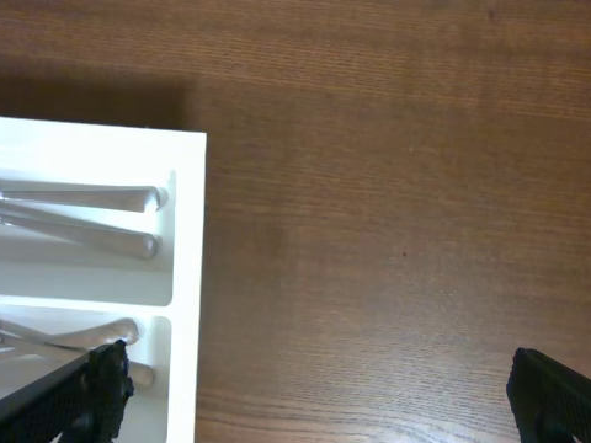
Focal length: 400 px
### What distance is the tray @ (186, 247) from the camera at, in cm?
26.8

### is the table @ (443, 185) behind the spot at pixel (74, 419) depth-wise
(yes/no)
Yes.

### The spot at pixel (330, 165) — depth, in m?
0.306

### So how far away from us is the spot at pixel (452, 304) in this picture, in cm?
31.2

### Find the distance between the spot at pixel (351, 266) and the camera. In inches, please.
12.3

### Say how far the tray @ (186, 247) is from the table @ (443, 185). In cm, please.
19.5

